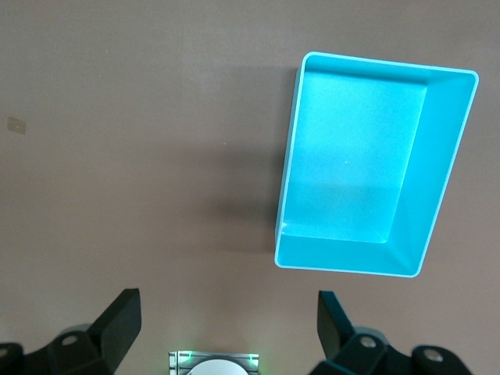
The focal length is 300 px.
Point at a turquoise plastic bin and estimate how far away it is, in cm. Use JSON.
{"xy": [377, 125], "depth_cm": 51.6}
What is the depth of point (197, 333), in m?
0.642
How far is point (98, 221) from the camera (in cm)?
56.3
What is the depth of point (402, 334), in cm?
64.9
